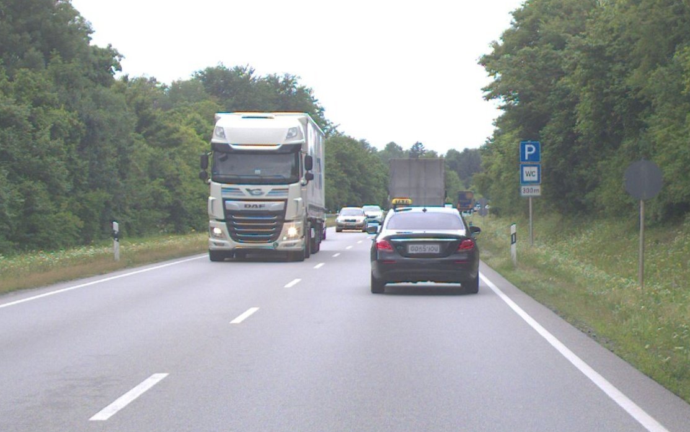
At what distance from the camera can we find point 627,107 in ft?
205

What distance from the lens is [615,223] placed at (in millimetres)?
72340

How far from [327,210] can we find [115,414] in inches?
1786

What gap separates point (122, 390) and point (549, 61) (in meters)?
63.8

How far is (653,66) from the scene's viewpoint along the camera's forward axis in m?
59.7

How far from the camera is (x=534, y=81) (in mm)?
78935

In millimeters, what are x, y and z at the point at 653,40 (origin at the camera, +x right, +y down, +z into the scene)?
(8788, -4991, 60389)

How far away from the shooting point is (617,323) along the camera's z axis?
26436 millimetres

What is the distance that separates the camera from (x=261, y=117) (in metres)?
59.6

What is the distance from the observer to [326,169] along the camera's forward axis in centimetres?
5970

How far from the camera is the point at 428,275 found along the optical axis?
3406cm

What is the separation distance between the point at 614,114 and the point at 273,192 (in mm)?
11343

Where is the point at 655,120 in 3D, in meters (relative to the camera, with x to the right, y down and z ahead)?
(8.87, -2.70, 60.49)

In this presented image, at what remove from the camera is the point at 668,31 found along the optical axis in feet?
185

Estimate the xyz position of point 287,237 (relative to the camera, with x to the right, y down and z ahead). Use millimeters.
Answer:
(-1559, 580, 57550)
